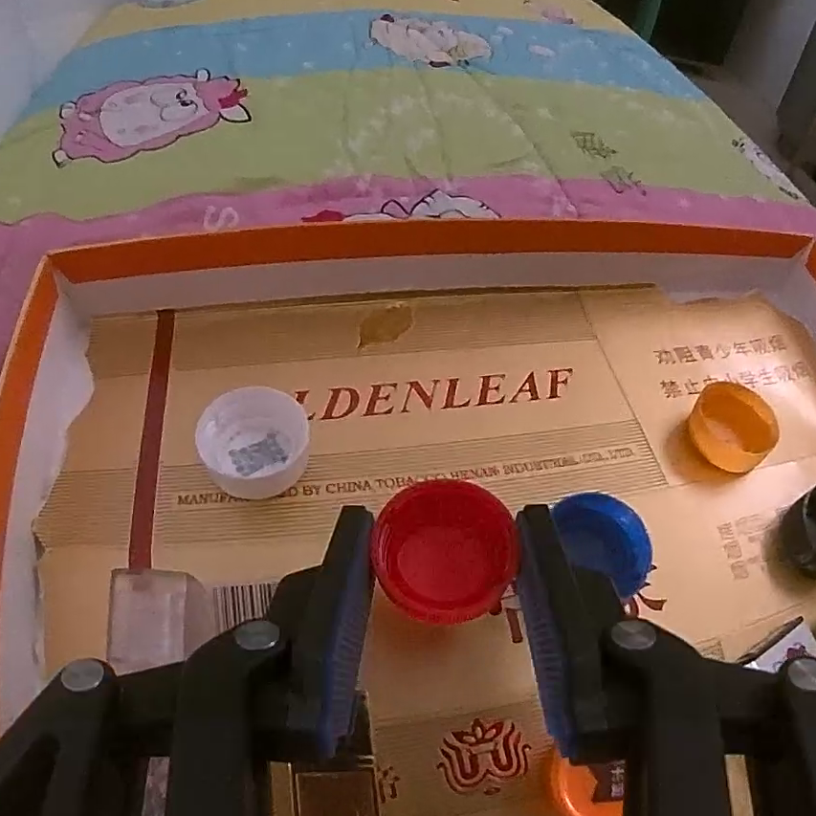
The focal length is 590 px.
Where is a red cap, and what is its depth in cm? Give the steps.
Pixel: (446, 541)
Endpoints: (444, 480), (444, 623)
Apparent size = 623 - 480 = 143 px
Physical size: about 3.1 cm
Depth = focal length * physical size / apparent size = 590 * 3.1 / 143 = 12.8 cm
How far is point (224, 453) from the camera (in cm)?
14.5
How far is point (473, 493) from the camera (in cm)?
12.4
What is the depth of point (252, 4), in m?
0.404
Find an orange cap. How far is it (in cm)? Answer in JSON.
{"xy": [733, 426], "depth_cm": 17.5}
